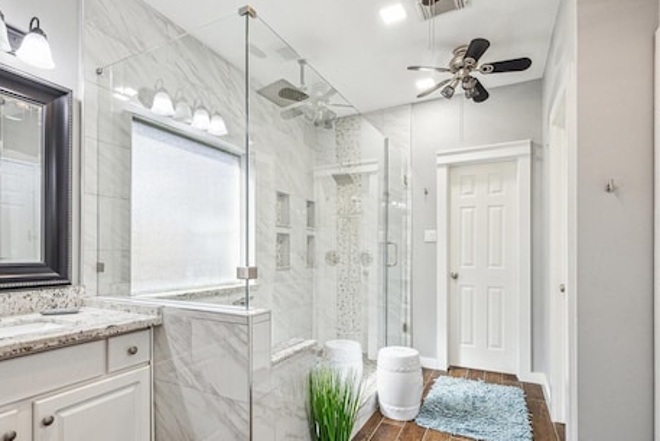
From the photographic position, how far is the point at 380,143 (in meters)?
3.36

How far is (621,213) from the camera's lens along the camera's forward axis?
1.73 metres

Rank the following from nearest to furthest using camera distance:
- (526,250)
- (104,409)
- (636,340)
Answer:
1. (104,409)
2. (636,340)
3. (526,250)

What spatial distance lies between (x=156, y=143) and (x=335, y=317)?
1533 millimetres

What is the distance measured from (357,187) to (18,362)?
2.23 meters

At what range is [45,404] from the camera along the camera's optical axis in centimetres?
119

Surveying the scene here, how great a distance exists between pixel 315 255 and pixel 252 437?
1.15 metres

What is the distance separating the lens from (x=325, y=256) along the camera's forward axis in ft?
7.87

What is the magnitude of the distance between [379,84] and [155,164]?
2.18 metres

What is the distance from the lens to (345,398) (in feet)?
5.85

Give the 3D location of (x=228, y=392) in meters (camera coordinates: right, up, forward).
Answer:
(-0.40, -0.68, 1.39)

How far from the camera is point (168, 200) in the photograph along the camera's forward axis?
2.06 meters

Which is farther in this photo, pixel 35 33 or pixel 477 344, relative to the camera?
pixel 477 344

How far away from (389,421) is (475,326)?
5.11 ft

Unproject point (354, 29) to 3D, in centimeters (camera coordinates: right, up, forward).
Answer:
(16, 128, 266)

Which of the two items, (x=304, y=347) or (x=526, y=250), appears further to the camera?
(x=526, y=250)

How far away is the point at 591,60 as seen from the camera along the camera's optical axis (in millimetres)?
1824

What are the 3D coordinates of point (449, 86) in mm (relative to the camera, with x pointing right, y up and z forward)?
(836, 930, 2753)

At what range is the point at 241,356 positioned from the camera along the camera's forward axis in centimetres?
137

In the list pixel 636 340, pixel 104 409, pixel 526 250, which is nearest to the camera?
pixel 104 409

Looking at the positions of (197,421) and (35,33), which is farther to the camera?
(35,33)

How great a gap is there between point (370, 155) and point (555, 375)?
2.11m

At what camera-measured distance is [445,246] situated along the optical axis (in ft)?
12.0
